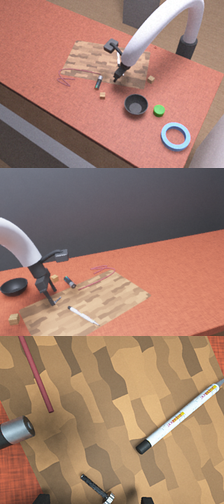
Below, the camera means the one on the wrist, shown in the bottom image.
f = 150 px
Query: Determine the distance from the bolt at (106,497) to the pen at (179,417). In centimeters, please. Return JSON.
Result: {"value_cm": 11.3}
Query: What's the depth of the point at (157,496) in this frame (centimeters)? Return JSON.
Result: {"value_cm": 15.4}
Query: What's the z-distance of the bolt at (106,497) from the camera (centimeters)? Return JSON.
Result: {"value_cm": 13.7}
Query: Tell me how far into the scene the pen at (179,417) sits, measured from the camera. In centimeters, please. Return JSON.
Result: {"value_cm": 16.2}
Query: Range to the point at (25,351) (centimeters)? Return JSON.
Result: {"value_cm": 15.5}
Query: Is the point at (135,363) in excess of 9.5 cm from the lens? Return JSON.
Result: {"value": true}
